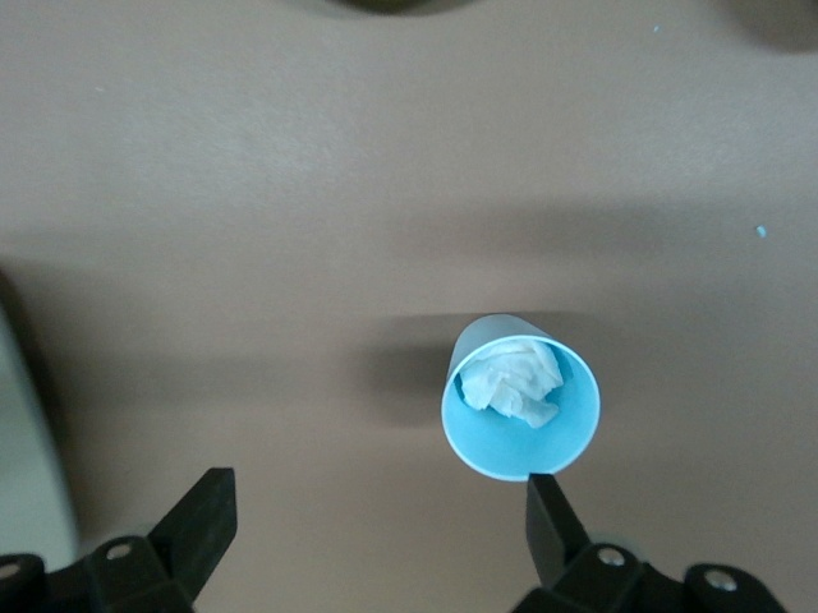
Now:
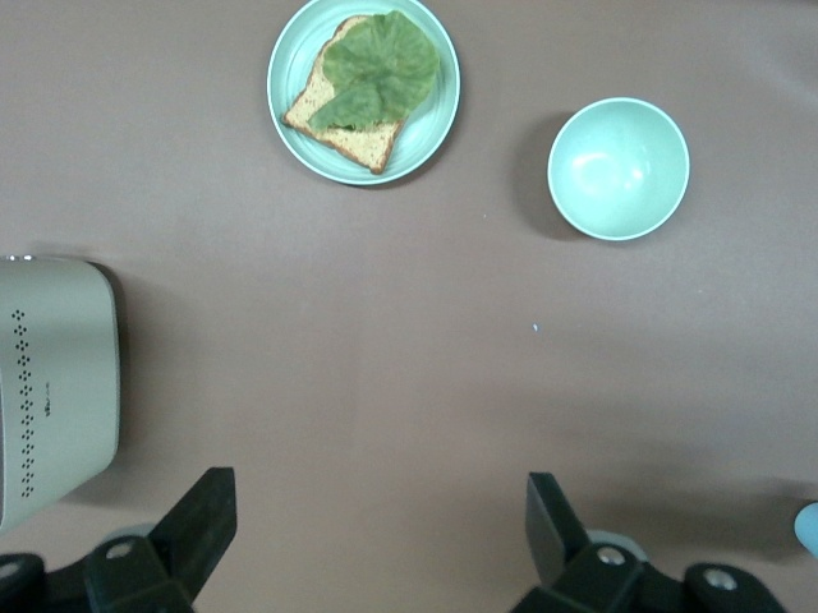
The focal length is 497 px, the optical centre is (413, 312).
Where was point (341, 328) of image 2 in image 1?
[409, 290]
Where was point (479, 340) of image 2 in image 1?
[659, 270]
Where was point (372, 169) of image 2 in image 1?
out of view
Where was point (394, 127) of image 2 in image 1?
out of view
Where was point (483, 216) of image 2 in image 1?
[652, 30]
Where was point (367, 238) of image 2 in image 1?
[432, 113]
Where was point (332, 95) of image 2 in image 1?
out of view
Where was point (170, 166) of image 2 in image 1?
[29, 34]
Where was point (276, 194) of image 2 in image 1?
[246, 57]
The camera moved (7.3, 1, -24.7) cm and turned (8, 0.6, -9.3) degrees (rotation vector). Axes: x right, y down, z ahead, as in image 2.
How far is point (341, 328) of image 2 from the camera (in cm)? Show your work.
Same point in image 1: (409, 290)
Lens distortion: small
Corrected for the turn = (409, 290) rotated by (-8, -0.6, 9.3) degrees = (402, 358)
Parallax in x = 402 - 341 = 61 px
Pixels from centre = 402 - 413 = -11 px
Depth = (focal length × move right - pixels from centre × move ahead) / parallax = (497 × 7.3 - (-11) × (-24.7)) / 61 = (3628.1 - 271.7) / 61 = 3356.4 / 61 = 55.0 cm
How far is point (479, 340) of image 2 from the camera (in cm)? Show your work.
Same point in image 1: (659, 270)
Lens distortion: small
Corrected for the turn = (659, 270) rotated by (-8, -0.6, 9.3) degrees = (651, 379)
Parallax in x = 651 - 479 = 172 px
Pixels from centre = 651 - 413 = 238 px
Depth = (focal length × move right - pixels from centre × move ahead) / parallax = (497 × 7.3 - 238 × (-24.7)) / 172 = (3628.1 - (-5878.6)) / 172 = 9506.7 / 172 = 55.3 cm
